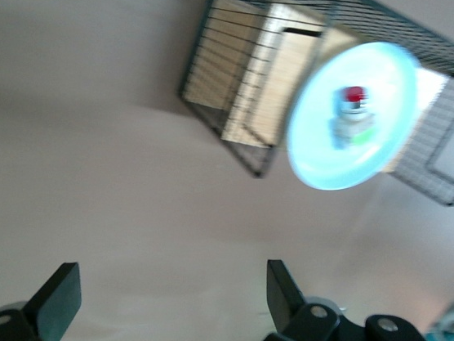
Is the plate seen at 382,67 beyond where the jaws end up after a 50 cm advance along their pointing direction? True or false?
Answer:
False.
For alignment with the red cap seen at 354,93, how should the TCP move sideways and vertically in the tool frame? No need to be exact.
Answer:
19 cm right and 11 cm up.
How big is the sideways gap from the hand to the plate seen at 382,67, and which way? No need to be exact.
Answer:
23 cm right.
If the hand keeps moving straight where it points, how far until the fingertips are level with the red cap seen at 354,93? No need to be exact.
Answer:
~19 cm.
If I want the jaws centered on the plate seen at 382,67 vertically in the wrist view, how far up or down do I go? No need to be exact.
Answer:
14 cm up.
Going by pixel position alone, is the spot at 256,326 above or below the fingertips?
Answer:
Below.
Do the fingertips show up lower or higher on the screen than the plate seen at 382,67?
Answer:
Lower.
